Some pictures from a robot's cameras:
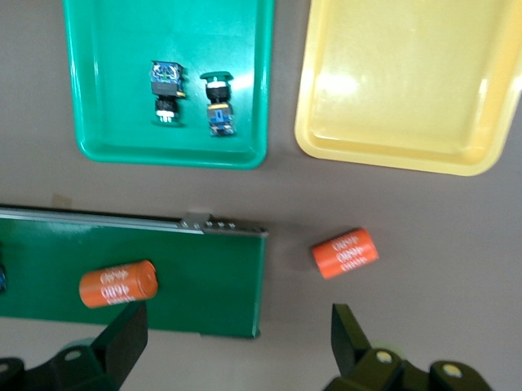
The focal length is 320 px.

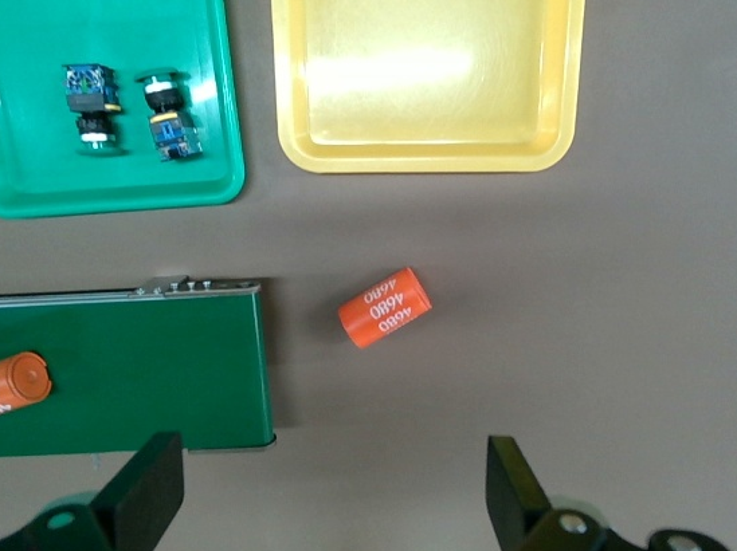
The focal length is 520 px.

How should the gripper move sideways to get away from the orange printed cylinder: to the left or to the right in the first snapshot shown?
Left

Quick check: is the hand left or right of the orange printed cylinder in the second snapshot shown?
Right

